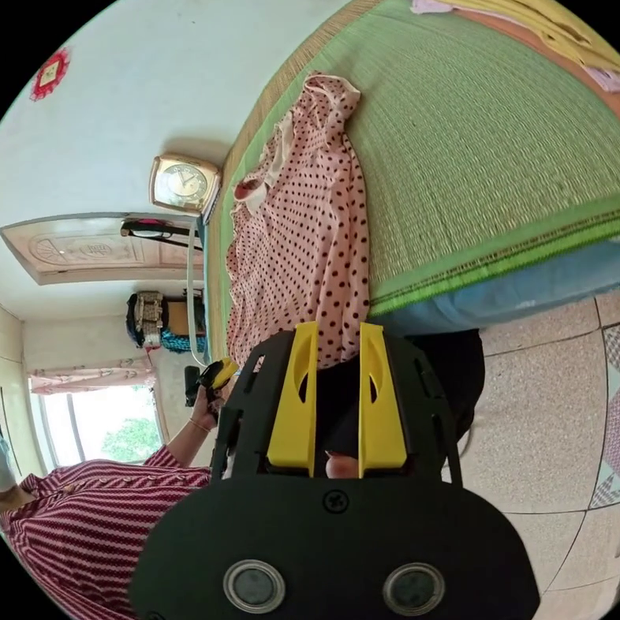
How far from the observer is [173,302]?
2393mm

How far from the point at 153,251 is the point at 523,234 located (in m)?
2.265

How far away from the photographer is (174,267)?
2.080m

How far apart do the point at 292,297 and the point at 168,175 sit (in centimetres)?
115.2

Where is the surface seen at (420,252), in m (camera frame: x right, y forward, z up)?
(0.115, 0.213, 0.063)

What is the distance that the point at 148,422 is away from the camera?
2513 millimetres

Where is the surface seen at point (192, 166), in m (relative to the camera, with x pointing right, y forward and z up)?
(-0.615, 0.950, 0.736)

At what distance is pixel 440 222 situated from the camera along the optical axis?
0.194m

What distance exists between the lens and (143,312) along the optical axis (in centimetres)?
204.9

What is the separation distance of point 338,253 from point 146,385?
3281 millimetres

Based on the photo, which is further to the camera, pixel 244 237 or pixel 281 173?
pixel 244 237

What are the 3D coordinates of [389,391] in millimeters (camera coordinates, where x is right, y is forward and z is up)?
(29, 76, -30)

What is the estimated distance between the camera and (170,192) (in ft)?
3.482

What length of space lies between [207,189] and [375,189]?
1.225 m

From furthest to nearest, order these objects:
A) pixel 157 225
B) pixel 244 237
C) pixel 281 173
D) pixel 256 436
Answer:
pixel 157 225 → pixel 244 237 → pixel 281 173 → pixel 256 436

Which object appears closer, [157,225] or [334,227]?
[334,227]

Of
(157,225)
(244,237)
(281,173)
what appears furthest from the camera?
(157,225)

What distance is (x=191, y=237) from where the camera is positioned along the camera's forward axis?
131.1 cm

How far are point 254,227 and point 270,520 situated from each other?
61.7 cm

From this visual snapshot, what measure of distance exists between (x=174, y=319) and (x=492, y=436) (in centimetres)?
286.4

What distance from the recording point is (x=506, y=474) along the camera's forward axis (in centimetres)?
45.3

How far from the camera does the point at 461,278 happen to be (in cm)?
17.7
